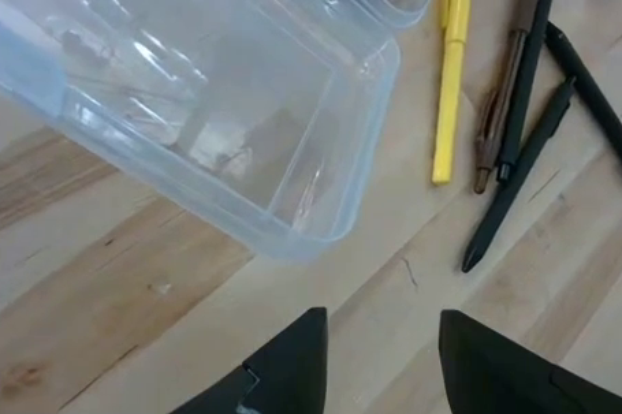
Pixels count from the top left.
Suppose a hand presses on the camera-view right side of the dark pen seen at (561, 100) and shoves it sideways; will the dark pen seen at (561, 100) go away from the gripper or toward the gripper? Toward the gripper.
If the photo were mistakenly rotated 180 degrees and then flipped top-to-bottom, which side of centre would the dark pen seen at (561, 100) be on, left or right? Left.
